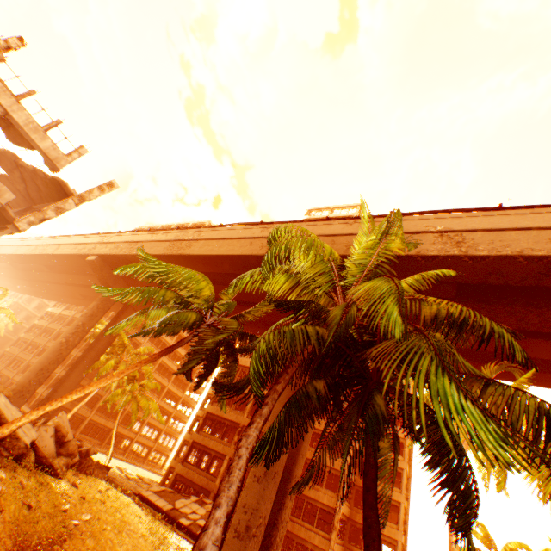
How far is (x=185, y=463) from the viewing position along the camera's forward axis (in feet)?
91.7

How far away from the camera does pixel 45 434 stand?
51.1 feet

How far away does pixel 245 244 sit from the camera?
19859 millimetres

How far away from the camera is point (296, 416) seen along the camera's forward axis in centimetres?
585

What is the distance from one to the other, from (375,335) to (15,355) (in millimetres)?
63386

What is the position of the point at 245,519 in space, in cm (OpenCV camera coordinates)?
(-127, 1045, 1180)

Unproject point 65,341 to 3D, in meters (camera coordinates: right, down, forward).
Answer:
(-20.02, 6.29, 26.31)

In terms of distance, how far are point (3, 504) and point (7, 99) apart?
663 inches

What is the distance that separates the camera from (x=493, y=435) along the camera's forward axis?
2512 mm

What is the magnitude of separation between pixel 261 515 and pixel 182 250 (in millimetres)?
17887

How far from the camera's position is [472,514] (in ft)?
13.7

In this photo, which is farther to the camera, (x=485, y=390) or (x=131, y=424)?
(x=131, y=424)

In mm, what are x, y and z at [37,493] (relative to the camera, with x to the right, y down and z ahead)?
(-9633, 8832, 11148)

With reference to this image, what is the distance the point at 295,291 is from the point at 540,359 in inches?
743

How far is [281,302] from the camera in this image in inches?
316

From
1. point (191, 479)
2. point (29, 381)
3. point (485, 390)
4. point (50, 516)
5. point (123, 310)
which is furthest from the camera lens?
point (123, 310)

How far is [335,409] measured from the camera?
8250 millimetres

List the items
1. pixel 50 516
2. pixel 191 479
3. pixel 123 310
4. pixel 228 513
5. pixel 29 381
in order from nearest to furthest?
pixel 228 513, pixel 50 516, pixel 29 381, pixel 191 479, pixel 123 310

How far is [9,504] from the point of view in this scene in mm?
10219

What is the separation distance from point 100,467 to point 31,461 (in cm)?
1517

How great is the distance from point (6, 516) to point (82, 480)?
21.6ft

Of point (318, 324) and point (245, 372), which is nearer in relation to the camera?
point (318, 324)

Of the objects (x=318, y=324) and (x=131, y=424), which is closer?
(x=318, y=324)
